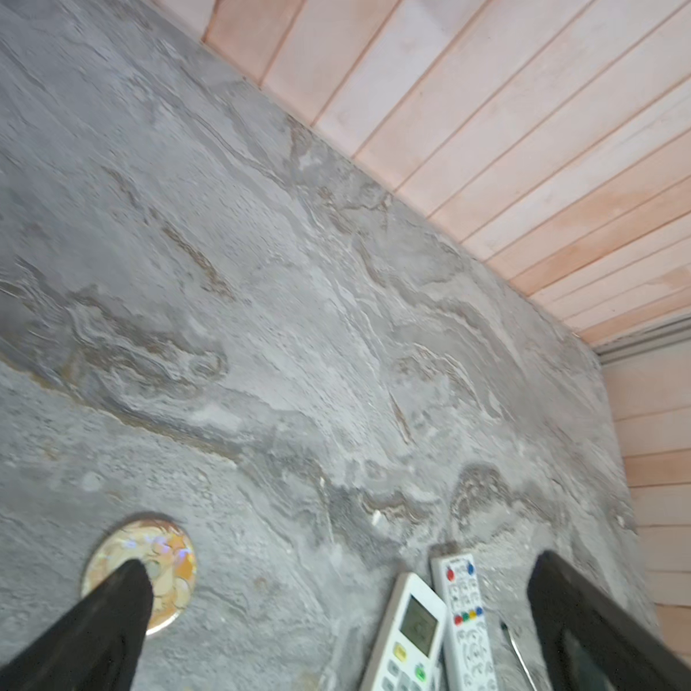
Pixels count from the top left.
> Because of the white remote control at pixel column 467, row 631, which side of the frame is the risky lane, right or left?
Right.
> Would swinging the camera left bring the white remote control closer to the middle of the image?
No.
